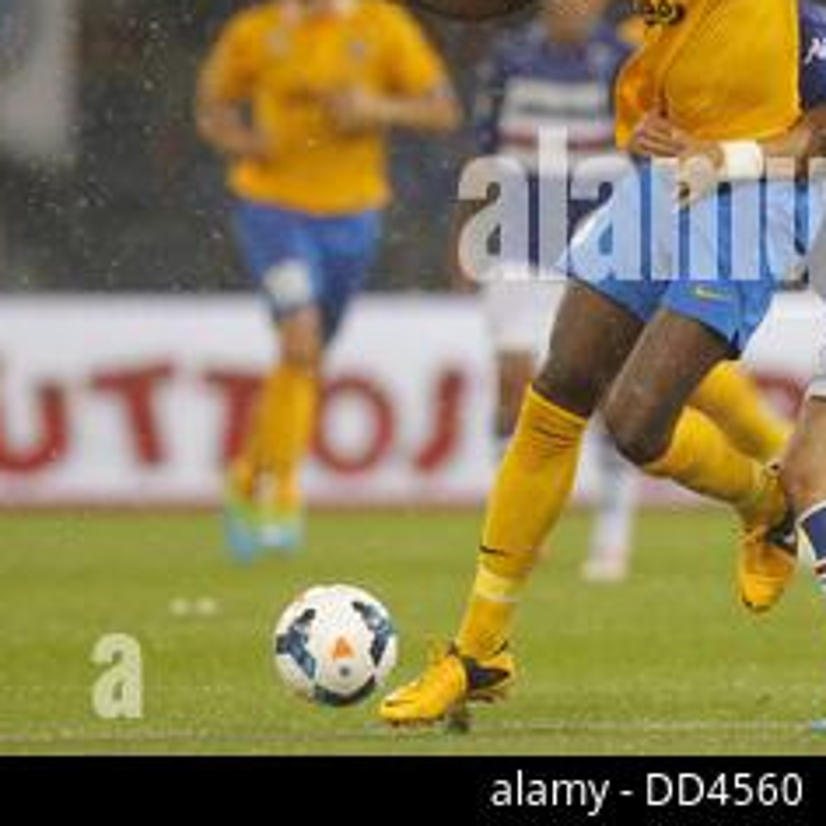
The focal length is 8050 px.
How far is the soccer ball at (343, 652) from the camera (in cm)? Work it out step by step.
Edges: (272, 644), (398, 644)
True size: about 28.0 cm
Size in the image = 398 - 272 = 126 px
Distance = focal length * true size / size in the image = 8050 * 28.0 / 126 = 1788.9 cm
